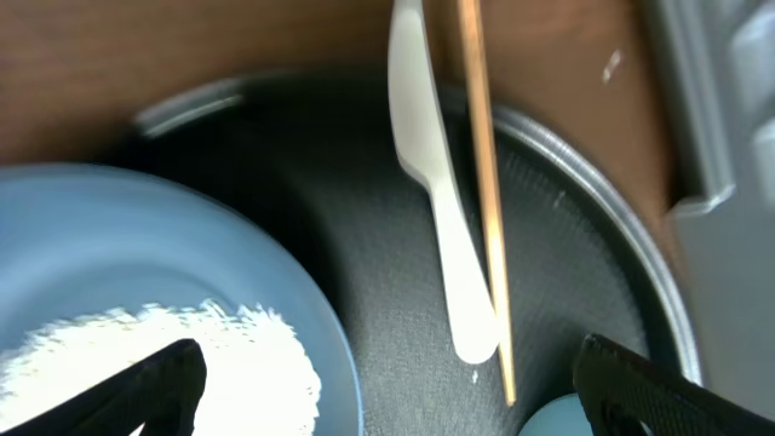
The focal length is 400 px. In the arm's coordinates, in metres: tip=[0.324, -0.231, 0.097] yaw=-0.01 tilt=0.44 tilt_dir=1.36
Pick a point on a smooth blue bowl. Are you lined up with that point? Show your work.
Smooth blue bowl: at (116, 241)
Where the gripper would land: (370, 281)
Error right in the image ≈ -0.113 m
Error up in the image ≈ 0.021 m
Image right, in the arm's axes = (cos(yaw), sin(yaw)) = (cos(-0.01), sin(-0.01)) = (1.000, -0.010)
Image up, in the arm's axes = (-sin(yaw), cos(yaw)) = (0.010, 1.000)
Move = error right * image right + error up * image up = -0.113 * (1.000, -0.010) + 0.021 * (0.010, 1.000) = (-0.113, 0.022) m
Goal = tip + move = (0.324, -0.231) + (-0.113, 0.022) = (0.211, -0.209) m
Length of the move = sqrt((-0.113)^2 + 0.022^2) = 0.115 m
Lined up (within 0.02 m)? 0.115 >= 0.02, so no
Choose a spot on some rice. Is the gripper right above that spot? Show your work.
Rice: at (262, 391)
Where the gripper would land: (370, 281)
Error right in the image ≈ -0.052 m
Error up in the image ≈ -0.054 m
Image right, in the arm's axes = (cos(yaw), sin(yaw)) = (cos(-0.01), sin(-0.01)) = (1.000, -0.010)
Image up, in the arm's axes = (-sin(yaw), cos(yaw)) = (0.010, 1.000)
Move = error right * image right + error up * image up = -0.052 * (1.000, -0.010) + (-0.054) * (0.010, 1.000) = (-0.053, -0.053) m
Goal = tip + move = (0.324, -0.231) + (-0.053, -0.053) = (0.271, -0.284) m
Length of the move = sqrt((-0.053)^2 + (-0.053)^2) = 0.075 m
Lined up (within 0.02 m)? 0.075 >= 0.02, so no
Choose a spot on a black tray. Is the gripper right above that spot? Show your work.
Black tray: at (273, 141)
Where the gripper would land: (370, 281)
Error right in the image ≈ -0.047 m
Error up in the image ≈ 0.069 m
Image right, in the arm's axes = (cos(yaw), sin(yaw)) = (cos(-0.01), sin(-0.01)) = (1.000, -0.010)
Image up, in the arm's axes = (-sin(yaw), cos(yaw)) = (0.010, 1.000)
Move = error right * image right + error up * image up = -0.047 * (1.000, -0.010) + 0.069 * (0.010, 1.000) = (-0.046, 0.069) m
Goal = tip + move = (0.324, -0.231) + (-0.046, 0.069) = (0.278, -0.162) m
Length of the move = sqrt((-0.046)^2 + 0.069^2) = 0.083 m
Lined up (within 0.02 m)? 0.083 >= 0.02, so no
